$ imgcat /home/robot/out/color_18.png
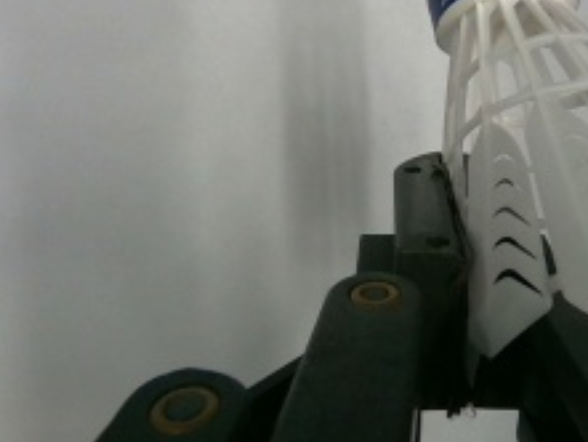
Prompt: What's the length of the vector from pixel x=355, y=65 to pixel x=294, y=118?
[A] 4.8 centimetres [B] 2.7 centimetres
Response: B

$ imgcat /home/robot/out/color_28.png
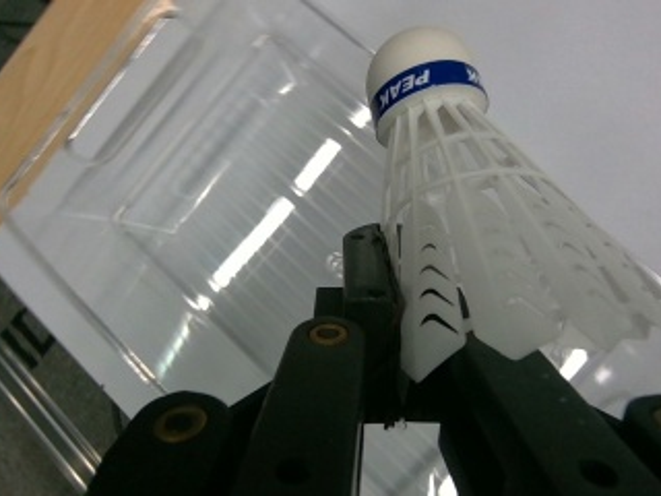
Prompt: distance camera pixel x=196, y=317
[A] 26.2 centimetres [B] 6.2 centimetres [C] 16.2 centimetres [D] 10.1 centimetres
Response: A

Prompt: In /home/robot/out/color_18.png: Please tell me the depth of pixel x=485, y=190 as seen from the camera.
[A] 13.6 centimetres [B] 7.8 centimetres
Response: B

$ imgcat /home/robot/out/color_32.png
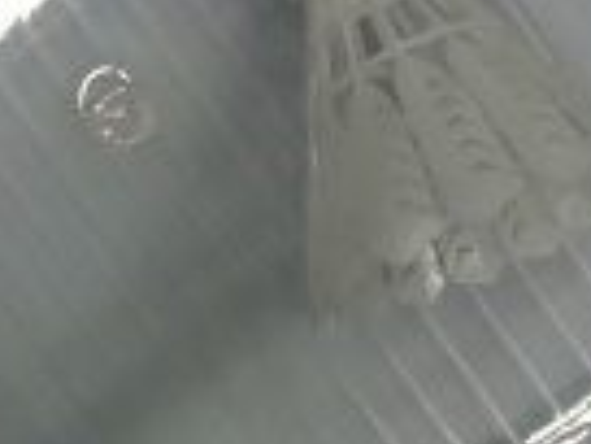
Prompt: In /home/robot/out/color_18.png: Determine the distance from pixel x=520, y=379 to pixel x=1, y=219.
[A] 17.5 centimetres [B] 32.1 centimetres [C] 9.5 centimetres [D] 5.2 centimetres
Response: A

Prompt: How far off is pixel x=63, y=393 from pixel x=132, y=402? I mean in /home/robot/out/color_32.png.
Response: 1.5 centimetres

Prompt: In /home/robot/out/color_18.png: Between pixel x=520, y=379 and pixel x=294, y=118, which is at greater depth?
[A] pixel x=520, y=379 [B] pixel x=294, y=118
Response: B

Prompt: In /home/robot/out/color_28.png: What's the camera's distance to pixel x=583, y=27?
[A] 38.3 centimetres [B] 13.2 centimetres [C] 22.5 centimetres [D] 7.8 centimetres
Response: C

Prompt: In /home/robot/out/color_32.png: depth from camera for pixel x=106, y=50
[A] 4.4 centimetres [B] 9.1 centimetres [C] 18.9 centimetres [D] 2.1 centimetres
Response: C

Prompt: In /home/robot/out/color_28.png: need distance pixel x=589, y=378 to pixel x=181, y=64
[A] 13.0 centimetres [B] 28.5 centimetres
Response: B

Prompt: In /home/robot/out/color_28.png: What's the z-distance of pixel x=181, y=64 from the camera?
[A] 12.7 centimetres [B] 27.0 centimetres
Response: B

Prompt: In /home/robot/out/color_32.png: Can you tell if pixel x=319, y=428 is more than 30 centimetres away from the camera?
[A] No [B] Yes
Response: A

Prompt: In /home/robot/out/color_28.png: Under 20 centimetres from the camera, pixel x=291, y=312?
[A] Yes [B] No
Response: B

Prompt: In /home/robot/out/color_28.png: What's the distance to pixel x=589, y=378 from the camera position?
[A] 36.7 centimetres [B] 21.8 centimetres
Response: B

